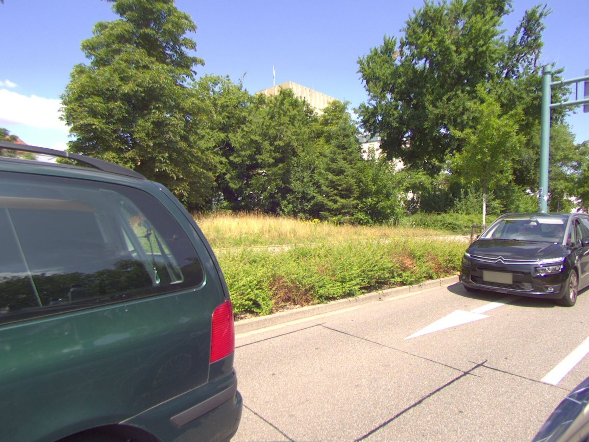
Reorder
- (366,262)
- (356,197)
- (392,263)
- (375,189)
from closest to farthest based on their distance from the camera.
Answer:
(366,262)
(392,263)
(375,189)
(356,197)

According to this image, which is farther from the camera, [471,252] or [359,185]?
[359,185]

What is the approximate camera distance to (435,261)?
8.40m

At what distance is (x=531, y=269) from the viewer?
20.7 feet

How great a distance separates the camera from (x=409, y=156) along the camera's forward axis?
3539cm

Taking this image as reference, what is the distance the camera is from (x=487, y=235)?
7.70 meters

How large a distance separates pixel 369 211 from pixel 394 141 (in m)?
9.12

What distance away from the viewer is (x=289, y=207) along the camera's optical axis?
25.6 meters

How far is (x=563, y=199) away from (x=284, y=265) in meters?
45.0

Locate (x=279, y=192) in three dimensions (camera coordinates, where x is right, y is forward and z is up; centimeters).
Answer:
(-105, 2693, 205)

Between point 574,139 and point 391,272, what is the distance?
4638 cm

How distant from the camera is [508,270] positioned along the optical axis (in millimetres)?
6584

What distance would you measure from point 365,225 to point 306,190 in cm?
726

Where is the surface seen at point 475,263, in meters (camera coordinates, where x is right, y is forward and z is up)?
(3.35, 6.87, -0.75)

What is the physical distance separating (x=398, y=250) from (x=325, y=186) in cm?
1509

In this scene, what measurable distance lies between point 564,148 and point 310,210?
117ft

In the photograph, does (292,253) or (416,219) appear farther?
(416,219)

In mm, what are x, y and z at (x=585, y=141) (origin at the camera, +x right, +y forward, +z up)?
(30367, 38846, 7992)

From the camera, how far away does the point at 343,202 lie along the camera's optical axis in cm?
2261

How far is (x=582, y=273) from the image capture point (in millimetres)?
6726

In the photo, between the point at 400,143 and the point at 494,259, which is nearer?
the point at 494,259

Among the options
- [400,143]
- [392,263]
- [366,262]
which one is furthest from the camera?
[400,143]

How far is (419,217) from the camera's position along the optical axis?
25196 millimetres
